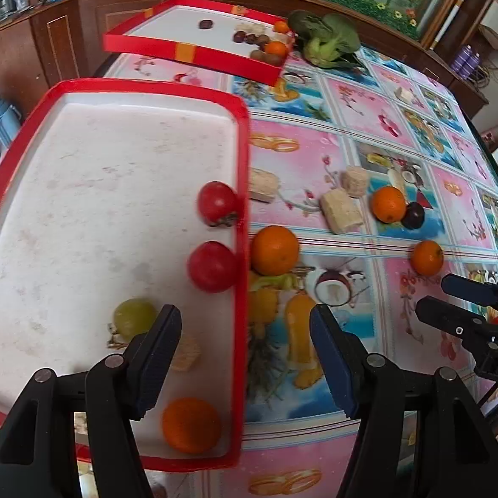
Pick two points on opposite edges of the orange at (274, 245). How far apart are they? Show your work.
True size ≈ 3.4 cm
Opposite edges: (274, 225), (274, 275)
Size in the image = 275 - 225 = 50 px
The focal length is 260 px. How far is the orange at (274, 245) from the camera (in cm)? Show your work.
Depth = focal length × true size / size in the image = 260 × 3.4 / 50 = 17.7 cm
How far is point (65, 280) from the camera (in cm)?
14.7
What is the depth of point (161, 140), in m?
0.214
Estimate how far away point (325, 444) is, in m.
0.141
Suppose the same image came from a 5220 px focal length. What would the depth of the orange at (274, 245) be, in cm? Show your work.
Depth = focal length × true size / size in the image = 5220 × 3.4 / 50 = 355.0 cm
